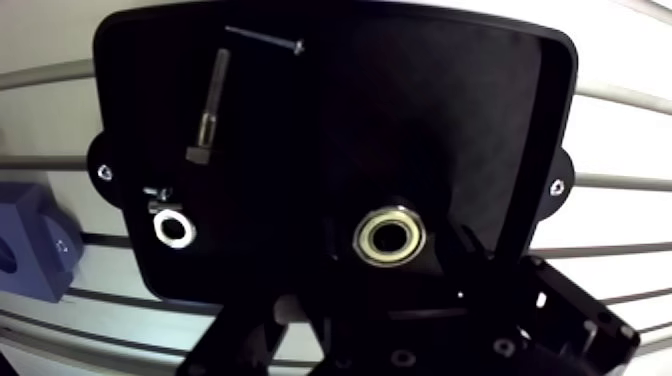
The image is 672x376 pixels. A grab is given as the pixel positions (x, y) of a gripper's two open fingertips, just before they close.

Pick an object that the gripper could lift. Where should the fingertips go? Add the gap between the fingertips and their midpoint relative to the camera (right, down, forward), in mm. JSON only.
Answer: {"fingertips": [[183, 96], [249, 109]], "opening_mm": 29, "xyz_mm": [-43, -36, 149]}

